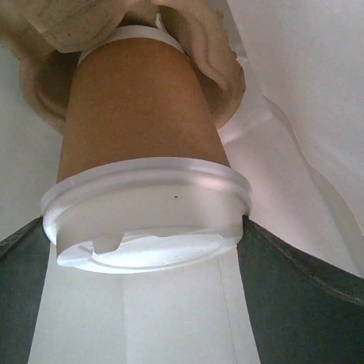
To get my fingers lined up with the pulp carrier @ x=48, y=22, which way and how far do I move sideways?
The TCP must translate sideways to align with the pulp carrier @ x=48, y=22, by 1.9 inches to the left.

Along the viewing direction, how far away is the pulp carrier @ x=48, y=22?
The pulp carrier @ x=48, y=22 lies at roughly 6.6 inches from the camera.

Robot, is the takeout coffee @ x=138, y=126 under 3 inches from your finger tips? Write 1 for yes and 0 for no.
1

